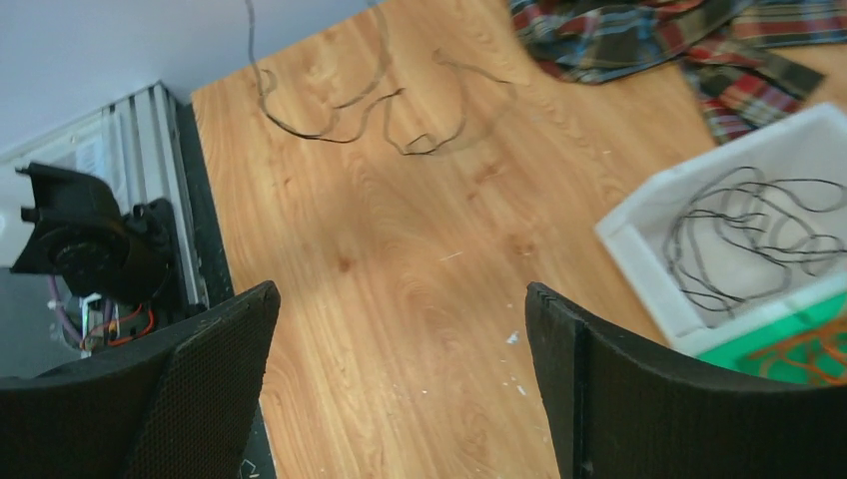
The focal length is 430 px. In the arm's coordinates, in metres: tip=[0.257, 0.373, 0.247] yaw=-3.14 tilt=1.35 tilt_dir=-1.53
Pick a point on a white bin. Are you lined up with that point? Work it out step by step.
White bin: pixel (795, 149)
Going straight down, the gripper lands at: (459, 390)
Offset right in the image: about 0.274 m
Offset up in the image: about 0.165 m
Image right, in the arm's axes = (cos(yaw), sin(yaw)) = (cos(-3.14), sin(-3.14)) = (-1.000, -0.002)
Image up, in the arm's axes = (-sin(yaw), cos(yaw)) = (0.002, -1.000)
Move = offset right * image right + offset up * image up = 0.274 * (-1.000, -0.002) + 0.165 * (0.002, -1.000) = (-0.274, -0.166) m
New position = tip + move = (0.257, 0.373) + (-0.274, -0.166) = (-0.017, 0.207) m
Length of the move = sqrt((-0.274)^2 + (-0.166)^2) = 0.320 m
Lined up (within 0.02 m)? 0.320 >= 0.02, so no
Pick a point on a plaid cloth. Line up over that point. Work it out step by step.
Plaid cloth: pixel (595, 40)
Going straight down, the gripper lands at: (459, 390)
Offset right in the image: about 0.160 m
Offset up in the image: about 0.341 m
Image right, in the arm's axes = (cos(yaw), sin(yaw)) = (cos(-3.14), sin(-3.14)) = (-1.000, -0.002)
Image up, in the arm's axes = (-sin(yaw), cos(yaw)) = (0.002, -1.000)
Move = offset right * image right + offset up * image up = 0.160 * (-1.000, -0.002) + 0.341 * (0.002, -1.000) = (-0.159, -0.341) m
New position = tip + move = (0.257, 0.373) + (-0.159, -0.341) = (0.098, 0.032) m
Length of the move = sqrt((-0.159)^2 + (-0.341)^2) = 0.376 m
Already lined up (within 0.02 m)? 0.376 >= 0.02, so no
